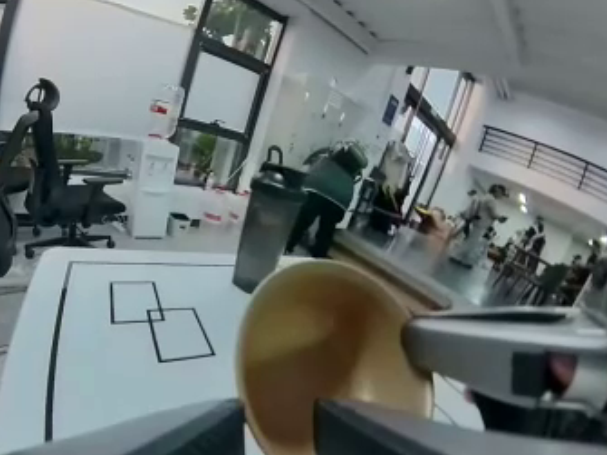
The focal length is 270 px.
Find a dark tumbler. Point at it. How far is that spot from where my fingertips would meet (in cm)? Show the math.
Where the fingertips would meet: pixel (293, 388), depth ≈ 11.0 cm
Dark tumbler: pixel (274, 205), depth ≈ 39.5 cm
Forward = object depth − fingertip depth = 39.5 − 11.0 = 28.5 cm
Right of the fingertips ≈ -0.8 cm
Down from the fingertips ≈ -13.8 cm
Straight-line distance = √(forward² + right² + down²) = √(28.5² + (-0.8)² + (-13.8)²) = 31.7 cm
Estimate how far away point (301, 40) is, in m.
2.52
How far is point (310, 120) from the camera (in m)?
2.60
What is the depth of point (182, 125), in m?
2.60
